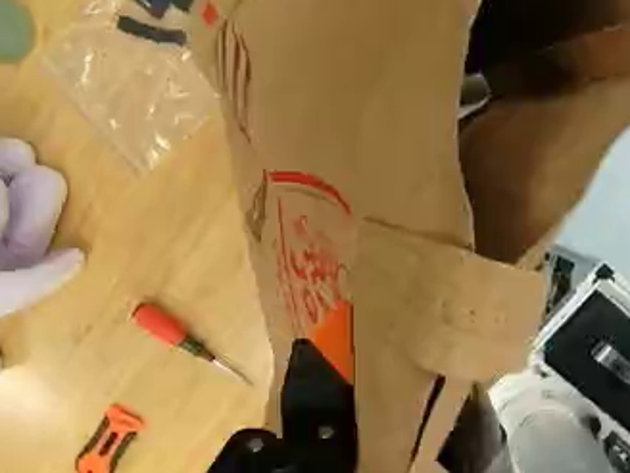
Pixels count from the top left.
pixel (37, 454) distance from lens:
611 millimeters.
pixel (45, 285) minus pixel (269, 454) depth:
370 millimeters.
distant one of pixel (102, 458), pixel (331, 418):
Pixel (102, 458).
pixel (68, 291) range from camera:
573 millimeters.
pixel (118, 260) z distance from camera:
561 millimeters.
